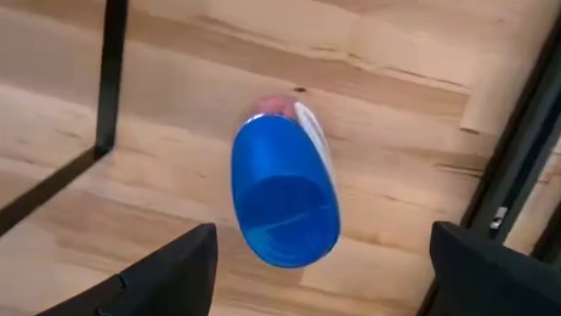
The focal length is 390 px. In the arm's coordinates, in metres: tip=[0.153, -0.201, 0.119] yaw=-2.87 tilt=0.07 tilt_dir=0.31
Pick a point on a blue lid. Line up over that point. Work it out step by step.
Blue lid: pixel (287, 207)
Spot straight below the gripper: (328, 177)
Offset right in the picture ~ -0.016 m
Offset up in the picture ~ -0.011 m
Picture right, in the arm's axes = (cos(yaw), sin(yaw)) = (cos(-2.87), sin(-2.87)) = (-0.963, -0.268)
Picture up, in the arm's axes = (-sin(yaw), cos(yaw)) = (0.268, -0.963)
Move = offset right * picture right + offset up * picture up = -0.016 * (-0.963, -0.268) + (-0.011) * (0.268, -0.963) = (0.012, 0.015) m
Goal = tip + move = (0.153, -0.201) + (0.012, 0.015) = (0.165, -0.186) m
Length of the move = sqrt(0.012**2 + 0.015**2) = 0.019 m
Lined up to begin with (within 0.02 m)? 0.019 < 0.02, so yes
